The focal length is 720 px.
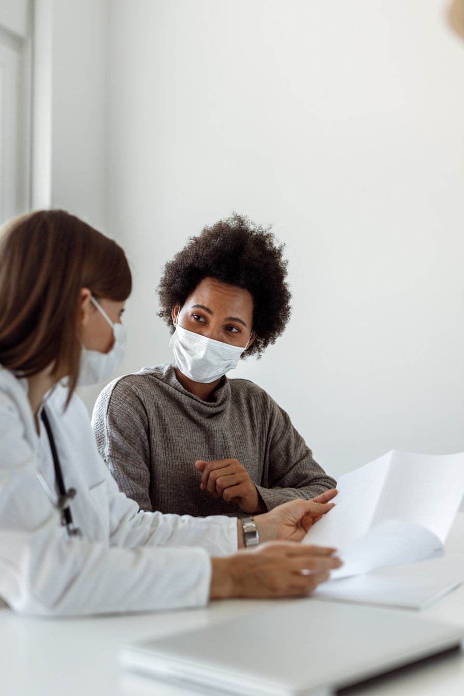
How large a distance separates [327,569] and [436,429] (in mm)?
1962

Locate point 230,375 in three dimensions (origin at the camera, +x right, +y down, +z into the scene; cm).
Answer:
(-1, 12, 311)

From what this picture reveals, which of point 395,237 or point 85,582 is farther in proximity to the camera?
point 395,237

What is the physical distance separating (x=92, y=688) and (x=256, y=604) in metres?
0.29

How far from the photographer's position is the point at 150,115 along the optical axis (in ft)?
11.0

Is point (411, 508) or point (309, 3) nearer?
point (411, 508)

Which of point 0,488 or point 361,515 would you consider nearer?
point 0,488

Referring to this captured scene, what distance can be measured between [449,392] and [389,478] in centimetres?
160

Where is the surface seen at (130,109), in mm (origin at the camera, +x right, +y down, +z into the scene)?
(-477, -1119, 3387)

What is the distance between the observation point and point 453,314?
270 cm

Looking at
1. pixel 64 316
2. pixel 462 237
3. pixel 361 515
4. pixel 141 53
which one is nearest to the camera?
pixel 64 316

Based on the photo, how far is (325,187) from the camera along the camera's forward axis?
2945 mm

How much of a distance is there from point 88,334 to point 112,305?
2.3 inches

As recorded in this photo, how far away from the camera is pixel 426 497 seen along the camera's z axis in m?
1.08

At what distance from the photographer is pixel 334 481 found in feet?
5.63

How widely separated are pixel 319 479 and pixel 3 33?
2310 millimetres

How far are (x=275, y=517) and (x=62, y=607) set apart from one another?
1.62 ft

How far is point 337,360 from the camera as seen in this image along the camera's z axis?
289cm

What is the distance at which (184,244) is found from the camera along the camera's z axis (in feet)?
10.7

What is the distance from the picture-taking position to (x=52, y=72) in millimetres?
3023

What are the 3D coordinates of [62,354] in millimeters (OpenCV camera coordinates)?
(-219, 9, 932)

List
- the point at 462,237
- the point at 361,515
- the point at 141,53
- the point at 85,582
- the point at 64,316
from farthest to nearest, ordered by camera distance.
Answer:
the point at 141,53
the point at 462,237
the point at 361,515
the point at 64,316
the point at 85,582

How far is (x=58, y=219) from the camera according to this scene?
96cm
